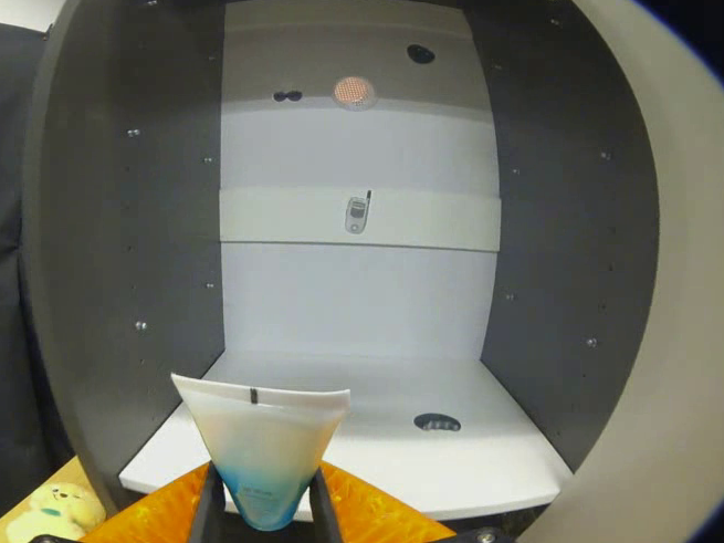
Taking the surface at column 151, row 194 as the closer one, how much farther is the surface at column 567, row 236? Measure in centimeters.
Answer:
I'd say 4.5 cm.
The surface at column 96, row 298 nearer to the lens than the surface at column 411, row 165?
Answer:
Yes
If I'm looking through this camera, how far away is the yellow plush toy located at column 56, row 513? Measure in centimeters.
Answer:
23.5 cm from the camera.
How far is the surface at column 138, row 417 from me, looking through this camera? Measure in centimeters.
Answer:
20.9 cm from the camera.
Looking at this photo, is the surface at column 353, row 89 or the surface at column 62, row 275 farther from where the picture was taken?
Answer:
The surface at column 353, row 89, I'd say.
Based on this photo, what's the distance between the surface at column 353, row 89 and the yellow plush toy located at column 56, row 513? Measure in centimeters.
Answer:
They're about 75.4 cm apart.
